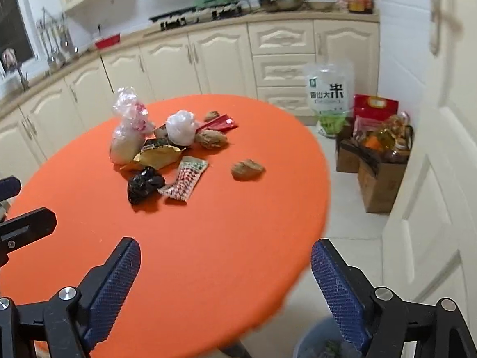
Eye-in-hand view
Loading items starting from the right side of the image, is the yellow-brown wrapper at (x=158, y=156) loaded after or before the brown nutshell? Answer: after
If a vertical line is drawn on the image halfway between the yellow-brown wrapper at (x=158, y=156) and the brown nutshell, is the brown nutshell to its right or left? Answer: right
